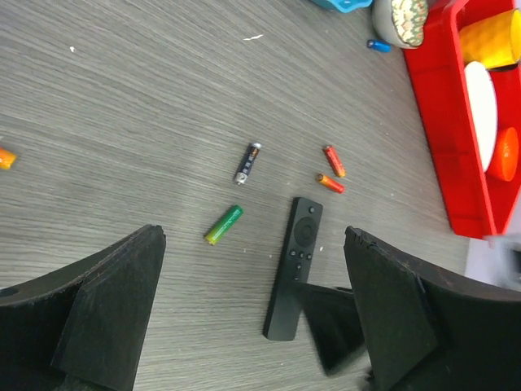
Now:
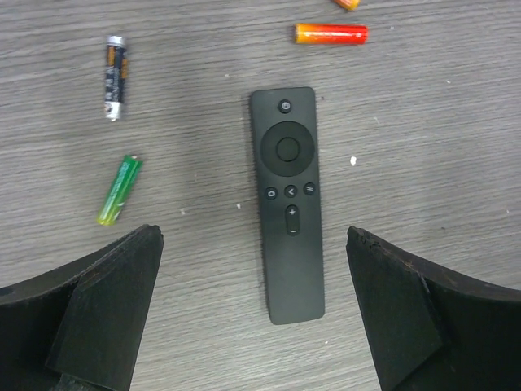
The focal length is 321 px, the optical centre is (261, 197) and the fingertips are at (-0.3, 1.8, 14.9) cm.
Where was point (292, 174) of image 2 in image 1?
[304, 246]
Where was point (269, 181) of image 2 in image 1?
[293, 246]
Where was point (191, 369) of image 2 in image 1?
[206, 371]
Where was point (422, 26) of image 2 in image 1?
[356, 195]
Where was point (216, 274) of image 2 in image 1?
[245, 298]
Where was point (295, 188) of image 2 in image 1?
[303, 254]
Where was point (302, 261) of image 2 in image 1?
[294, 299]
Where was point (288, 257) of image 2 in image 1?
[288, 295]
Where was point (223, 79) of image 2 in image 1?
[286, 184]
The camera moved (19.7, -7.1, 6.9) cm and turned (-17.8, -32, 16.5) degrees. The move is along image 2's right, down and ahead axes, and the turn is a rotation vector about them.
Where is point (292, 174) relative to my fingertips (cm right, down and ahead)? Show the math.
Same point in image 1: (304, 246)
Lens distortion: small
Without the rotation = (304, 246) rotated by (17.8, 32, -16.5) degrees = (528, 92)
Disparity in x = 528 - 292 = 236 px
Pixels from centre = 528 - 261 = 267 px
Depth = (focal length * move right - pixels from centre * move ahead) / disparity = (321 * 19.7 - 267 * 6.9) / 236 = (6323.7 - 1842.3) / 236 = 4481.4 / 236 = 19.0 cm
Right of the camera = (x - centre x) * depth / focal length = (292 - 261) * 19.0 / 321 = 1.8 cm
Down from the camera = (y - centre y) * depth / focal length = (174 - 197) * 19.0 / 321 = -1.4 cm
Offset = (right, down, depth) - fingertips = (1.8, -1.4, 19.0) - (-0.3, 1.8, 14.9) = (2.1, -3.2, 4.1) cm
If I closed now, would that point be between the fingertips? no
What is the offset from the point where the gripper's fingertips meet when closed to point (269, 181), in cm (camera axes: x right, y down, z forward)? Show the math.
Same point in image 1: (293, 246)
Lens distortion: small
Without the rotation = (293, 246) rotated by (17.8, 32, -16.5) degrees = (510, 98)
Disparity in x = 510 - 269 = 241 px
Pixels from centre = 510 - 261 = 249 px
Depth = (focal length * move right - pixels from centre * move ahead) / disparity = (321 * 19.7 - 249 * 6.9) / 241 = (6323.7 - 1718.1) / 241 = 4605.6 / 241 = 19.1 cm
Right of the camera = (x - centre x) * depth / focal length = (269 - 261) * 19.1 / 321 = 0.5 cm
Down from the camera = (y - centre y) * depth / focal length = (181 - 197) * 19.1 / 321 = -1.0 cm
Offset = (right, down, depth) - fingertips = (0.5, -1.0, 19.1) - (-0.3, 1.8, 14.9) = (0.8, -2.8, 4.2) cm
If I closed now, would that point be between the fingertips? no
